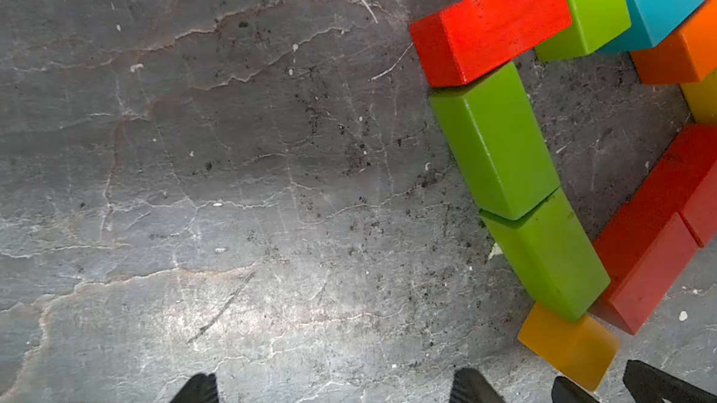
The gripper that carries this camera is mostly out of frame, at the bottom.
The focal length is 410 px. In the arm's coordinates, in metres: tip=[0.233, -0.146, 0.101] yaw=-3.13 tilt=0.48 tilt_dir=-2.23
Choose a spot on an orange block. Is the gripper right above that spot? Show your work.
Orange block: pixel (691, 52)
Spot straight below the gripper: (271, 273)
Gap right in the image ≈ 0.203 m
Gap up in the image ≈ 0.095 m
Image right, in the arm's axes = (cos(yaw), sin(yaw)) = (cos(-3.13), sin(-3.13)) = (-1.000, -0.012)
Image up, in the arm's axes = (-sin(yaw), cos(yaw)) = (0.012, -1.000)
Move = gap right · image right + gap up · image up = 0.203 · (-1.000, -0.012) + 0.095 · (0.012, -1.000) = (-0.202, -0.097) m
Goal = tip + move = (0.233, -0.146) + (-0.202, -0.097) = (0.031, -0.243) m
Length of the move = √((-0.202)² + (-0.097)²) = 0.224 m
Lined up (within 0.02 m)? 0.224 ≥ 0.02, so no
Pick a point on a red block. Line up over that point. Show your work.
Red block: pixel (482, 31)
Spot straight below the gripper: (271, 273)
Gap right in the image ≈ 0.081 m
Gap up in the image ≈ 0.096 m
Image right, in the arm's axes = (cos(yaw), sin(yaw)) = (cos(-3.13), sin(-3.13)) = (-1.000, -0.012)
Image up, in the arm's axes = (-sin(yaw), cos(yaw)) = (0.012, -1.000)
Move = gap right · image right + gap up · image up = 0.081 · (-1.000, -0.012) + 0.096 · (0.012, -1.000) = (-0.080, -0.097) m
Goal = tip + move = (0.233, -0.146) + (-0.080, -0.097) = (0.153, -0.243) m
Length of the move = √((-0.080)² + (-0.097)²) = 0.126 m
Lined up to begin with (within 0.02 m)? 0.126 ≥ 0.02, so no
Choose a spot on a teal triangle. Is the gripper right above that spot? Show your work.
Teal triangle: pixel (659, 3)
Spot straight below the gripper: (271, 273)
Gap right in the image ≈ 0.177 m
Gap up in the image ≈ 0.114 m
Image right, in the arm's axes = (cos(yaw), sin(yaw)) = (cos(-3.13), sin(-3.13)) = (-1.000, -0.012)
Image up, in the arm's axes = (-sin(yaw), cos(yaw)) = (0.012, -1.000)
Move = gap right · image right + gap up · image up = 0.177 · (-1.000, -0.012) + 0.114 · (0.012, -1.000) = (-0.176, -0.116) m
Goal = tip + move = (0.233, -0.146) + (-0.176, -0.116) = (0.057, -0.262) m
Length of the move = √((-0.176)² + (-0.116)²) = 0.211 m
Lined up (within 0.02 m)? 0.211 ≥ 0.02, so no
